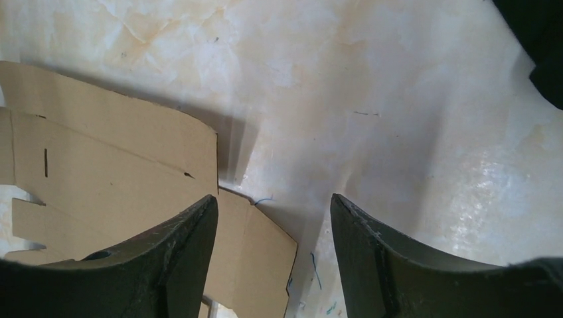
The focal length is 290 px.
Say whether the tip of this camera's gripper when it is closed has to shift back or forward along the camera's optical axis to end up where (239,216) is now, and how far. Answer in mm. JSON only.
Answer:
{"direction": "forward", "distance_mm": 46}

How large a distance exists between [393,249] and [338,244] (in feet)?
0.179

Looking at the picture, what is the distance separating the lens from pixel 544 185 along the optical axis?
12.4 cm

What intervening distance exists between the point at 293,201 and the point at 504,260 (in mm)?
110

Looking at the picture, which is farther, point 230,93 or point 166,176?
point 166,176

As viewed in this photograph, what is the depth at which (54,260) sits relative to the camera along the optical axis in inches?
12.08

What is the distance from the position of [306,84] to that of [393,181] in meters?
0.071

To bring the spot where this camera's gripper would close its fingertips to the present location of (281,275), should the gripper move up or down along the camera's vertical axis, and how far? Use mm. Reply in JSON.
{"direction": "down", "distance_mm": 52}

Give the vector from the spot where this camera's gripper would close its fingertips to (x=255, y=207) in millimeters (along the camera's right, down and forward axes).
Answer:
(-13, 10, 39)

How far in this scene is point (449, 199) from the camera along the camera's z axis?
14.1cm

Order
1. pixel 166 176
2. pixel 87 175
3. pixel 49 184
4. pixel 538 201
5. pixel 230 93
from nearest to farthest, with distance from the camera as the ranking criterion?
1. pixel 538 201
2. pixel 230 93
3. pixel 166 176
4. pixel 87 175
5. pixel 49 184

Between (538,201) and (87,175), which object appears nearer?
(538,201)

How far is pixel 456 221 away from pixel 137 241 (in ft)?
0.464

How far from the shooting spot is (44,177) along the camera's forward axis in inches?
11.39

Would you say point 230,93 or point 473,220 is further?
point 230,93

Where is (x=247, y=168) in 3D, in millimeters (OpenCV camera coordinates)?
(-22, 5, 187)

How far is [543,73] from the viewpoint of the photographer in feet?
0.356

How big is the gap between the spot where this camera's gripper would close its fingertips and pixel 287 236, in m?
0.040

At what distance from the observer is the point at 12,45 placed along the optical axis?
0.904 feet

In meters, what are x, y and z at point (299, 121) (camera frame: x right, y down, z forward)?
(0.010, -0.023, 0.167)

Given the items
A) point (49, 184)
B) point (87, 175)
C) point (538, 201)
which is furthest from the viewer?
point (49, 184)

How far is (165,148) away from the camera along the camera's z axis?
0.212m

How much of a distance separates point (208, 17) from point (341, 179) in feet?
0.429

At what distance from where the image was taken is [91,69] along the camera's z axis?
0.768 ft

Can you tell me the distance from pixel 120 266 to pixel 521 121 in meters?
0.158

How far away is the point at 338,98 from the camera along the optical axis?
155 millimetres

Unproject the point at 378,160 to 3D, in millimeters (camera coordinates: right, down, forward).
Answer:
(51, 0, 152)
